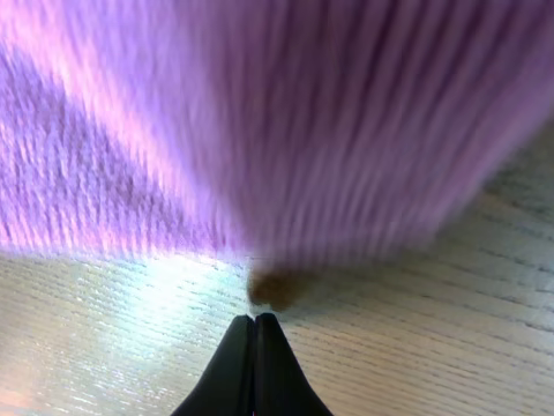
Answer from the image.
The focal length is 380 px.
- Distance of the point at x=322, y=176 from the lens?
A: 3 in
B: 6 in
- A: 3 in
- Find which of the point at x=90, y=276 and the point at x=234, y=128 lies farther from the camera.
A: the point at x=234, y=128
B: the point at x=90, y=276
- B: the point at x=90, y=276
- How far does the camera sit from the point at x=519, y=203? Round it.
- 3 in
